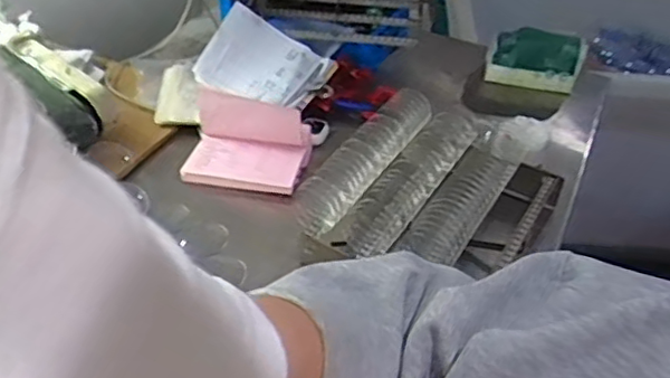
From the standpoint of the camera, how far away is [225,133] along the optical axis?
109.1 centimetres

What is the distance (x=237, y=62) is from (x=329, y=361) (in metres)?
0.988

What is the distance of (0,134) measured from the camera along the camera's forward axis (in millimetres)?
112

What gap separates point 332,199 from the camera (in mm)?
859

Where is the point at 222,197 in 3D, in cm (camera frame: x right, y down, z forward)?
(-17.1, 1.3, 101.6)

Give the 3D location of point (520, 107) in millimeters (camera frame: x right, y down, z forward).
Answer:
(370, -161, 1328)

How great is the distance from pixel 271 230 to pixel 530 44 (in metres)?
0.638

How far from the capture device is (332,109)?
1184 mm

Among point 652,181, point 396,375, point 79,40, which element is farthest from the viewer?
point 652,181

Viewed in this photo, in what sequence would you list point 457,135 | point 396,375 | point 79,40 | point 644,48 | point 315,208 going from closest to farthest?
point 396,375 < point 315,208 < point 457,135 < point 79,40 < point 644,48

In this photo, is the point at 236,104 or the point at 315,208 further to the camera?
the point at 236,104

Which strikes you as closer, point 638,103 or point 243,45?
point 243,45

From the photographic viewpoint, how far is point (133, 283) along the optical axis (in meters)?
0.124

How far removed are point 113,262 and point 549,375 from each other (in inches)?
8.04

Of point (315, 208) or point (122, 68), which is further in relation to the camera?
point (122, 68)

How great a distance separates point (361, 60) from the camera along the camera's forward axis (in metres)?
1.262

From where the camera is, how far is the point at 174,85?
1175mm

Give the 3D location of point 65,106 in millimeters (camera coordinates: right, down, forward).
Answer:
(-401, -122, 992)

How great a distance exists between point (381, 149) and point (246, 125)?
25.0 cm

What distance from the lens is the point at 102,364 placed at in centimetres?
11.4

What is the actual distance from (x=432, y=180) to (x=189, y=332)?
2.556 ft

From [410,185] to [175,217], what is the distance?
0.343m

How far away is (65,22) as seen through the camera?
1.382m
